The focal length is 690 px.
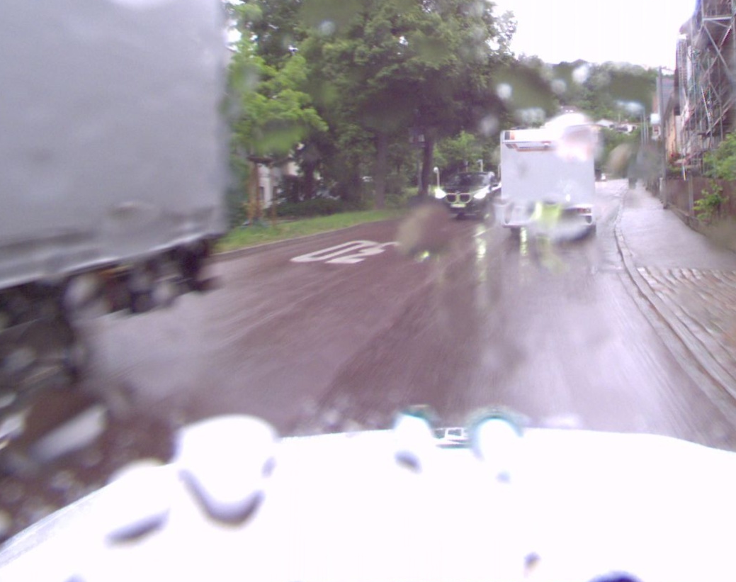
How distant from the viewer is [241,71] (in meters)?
6.43

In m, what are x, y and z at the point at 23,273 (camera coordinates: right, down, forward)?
(-1.73, -0.11, 3.79)

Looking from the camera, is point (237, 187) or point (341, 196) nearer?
point (237, 187)

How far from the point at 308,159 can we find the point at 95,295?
107 feet

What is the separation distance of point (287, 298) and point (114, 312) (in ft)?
14.0

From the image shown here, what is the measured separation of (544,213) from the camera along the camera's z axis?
1536 centimetres

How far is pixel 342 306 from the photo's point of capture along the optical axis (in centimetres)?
842

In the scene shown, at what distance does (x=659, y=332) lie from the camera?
257 inches

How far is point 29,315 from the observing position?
3774mm

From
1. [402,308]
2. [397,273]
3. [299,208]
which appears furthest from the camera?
[299,208]

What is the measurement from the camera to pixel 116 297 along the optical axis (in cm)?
466

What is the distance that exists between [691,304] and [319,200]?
25456 millimetres

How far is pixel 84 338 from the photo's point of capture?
466 cm

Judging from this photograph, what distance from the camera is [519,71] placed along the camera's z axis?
30.7 m

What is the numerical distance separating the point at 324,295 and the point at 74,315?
4.89 m

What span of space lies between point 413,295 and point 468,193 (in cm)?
1508

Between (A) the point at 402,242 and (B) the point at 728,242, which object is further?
(A) the point at 402,242

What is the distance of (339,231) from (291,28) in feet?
44.3

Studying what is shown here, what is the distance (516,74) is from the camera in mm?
30768

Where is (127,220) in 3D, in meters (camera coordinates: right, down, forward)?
(-1.57, -0.48, 4.79)

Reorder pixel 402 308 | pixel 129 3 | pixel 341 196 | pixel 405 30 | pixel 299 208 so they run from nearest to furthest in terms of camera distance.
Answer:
pixel 129 3, pixel 402 308, pixel 405 30, pixel 299 208, pixel 341 196

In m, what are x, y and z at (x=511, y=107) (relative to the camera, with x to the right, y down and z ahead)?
(6.84, -8.46, 30.91)

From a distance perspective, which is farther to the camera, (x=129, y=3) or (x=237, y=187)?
(x=237, y=187)
